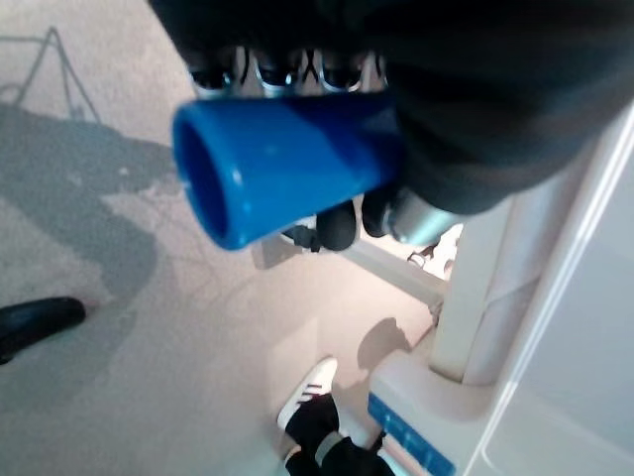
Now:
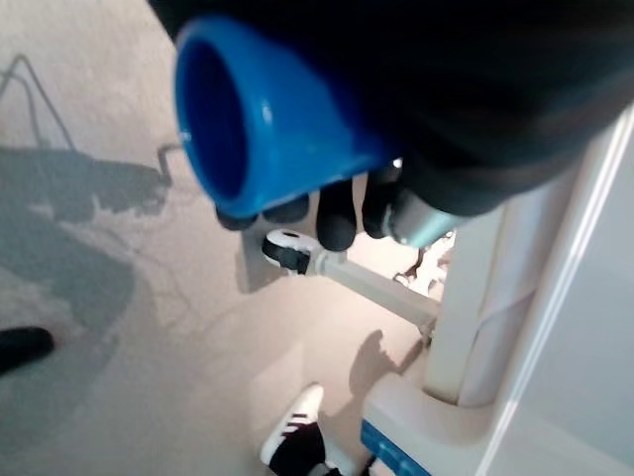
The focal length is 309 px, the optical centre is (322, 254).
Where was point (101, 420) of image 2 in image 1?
[130, 383]
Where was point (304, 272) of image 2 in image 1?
[317, 250]
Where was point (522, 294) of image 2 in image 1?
[530, 277]
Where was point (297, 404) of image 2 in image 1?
[312, 375]
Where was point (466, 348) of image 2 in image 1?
[472, 329]
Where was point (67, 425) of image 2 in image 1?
[99, 386]
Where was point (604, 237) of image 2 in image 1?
[613, 223]
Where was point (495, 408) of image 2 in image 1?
[496, 387]
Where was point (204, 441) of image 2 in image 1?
[224, 405]
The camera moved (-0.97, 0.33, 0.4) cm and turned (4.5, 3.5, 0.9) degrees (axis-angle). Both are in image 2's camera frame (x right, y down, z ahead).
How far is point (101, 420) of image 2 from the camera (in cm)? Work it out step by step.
Match in image 1: (130, 383)
Lens distortion: small
With the camera's turn undone = (130, 383) rotated by (-4.5, -3.5, -0.9) degrees = (97, 422)
Disparity in x = 97 − 101 = -4 px, too small to triangulate
Depth ≈ 60.4 cm
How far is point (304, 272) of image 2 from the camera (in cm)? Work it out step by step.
Match in image 1: (317, 250)
Lens distortion: small
With the camera's turn undone = (317, 250) rotated by (-4.5, -3.5, -0.9) degrees = (298, 275)
Disparity in x = 298 − 304 = -6 px, too small to triangulate
Depth ≈ 59.3 cm
